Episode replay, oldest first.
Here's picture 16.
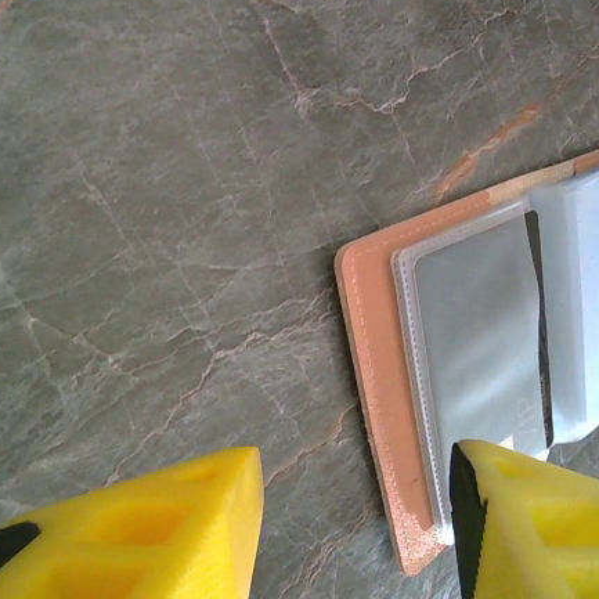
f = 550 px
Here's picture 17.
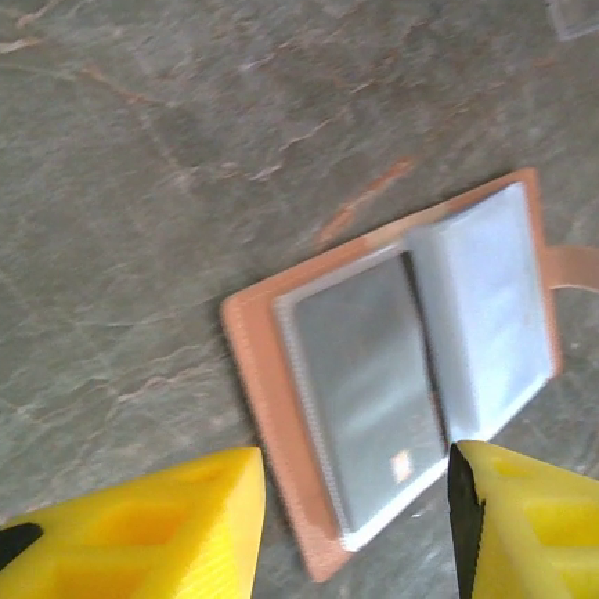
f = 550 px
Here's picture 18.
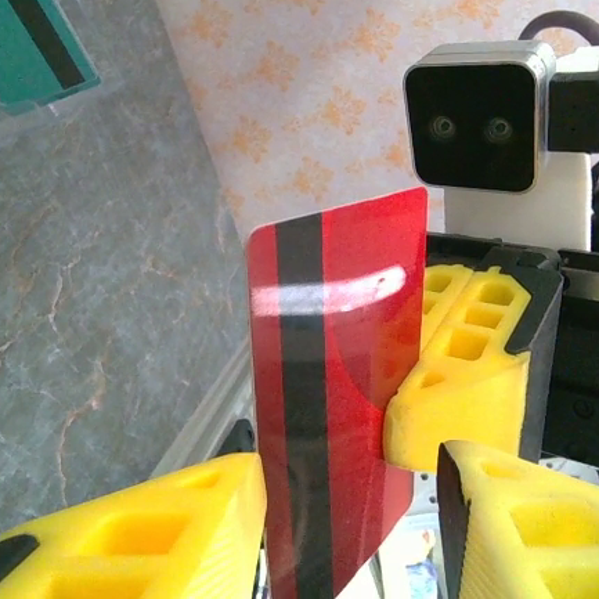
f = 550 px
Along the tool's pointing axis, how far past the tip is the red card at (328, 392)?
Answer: 0.5 inches
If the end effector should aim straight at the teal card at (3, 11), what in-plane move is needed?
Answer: 6.7 inches to the left and 2.8 inches up
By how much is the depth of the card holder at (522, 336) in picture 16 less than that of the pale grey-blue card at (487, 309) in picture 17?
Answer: 1.9 inches
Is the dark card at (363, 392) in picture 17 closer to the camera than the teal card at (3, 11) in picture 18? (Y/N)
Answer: Y
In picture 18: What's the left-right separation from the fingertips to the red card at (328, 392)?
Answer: 0.2 inches to the left
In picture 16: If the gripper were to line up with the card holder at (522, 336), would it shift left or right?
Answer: right
